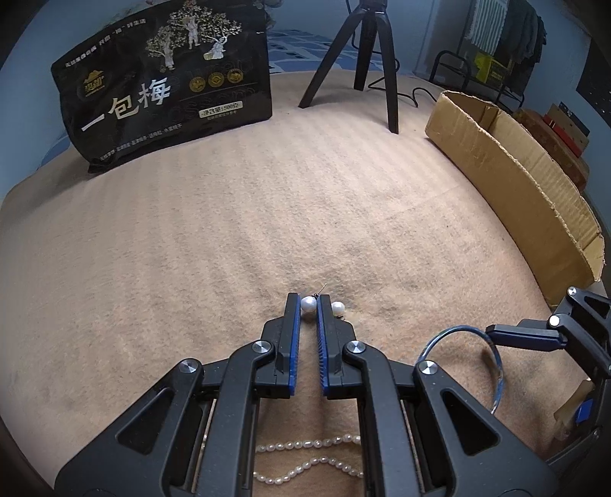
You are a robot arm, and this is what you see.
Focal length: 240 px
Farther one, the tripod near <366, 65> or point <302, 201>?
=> the tripod near <366, 65>
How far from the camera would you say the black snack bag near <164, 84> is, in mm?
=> 166 mm
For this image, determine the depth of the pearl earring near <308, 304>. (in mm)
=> 123 mm
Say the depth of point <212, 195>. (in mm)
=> 169 mm
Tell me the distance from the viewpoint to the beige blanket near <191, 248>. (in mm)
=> 143 mm
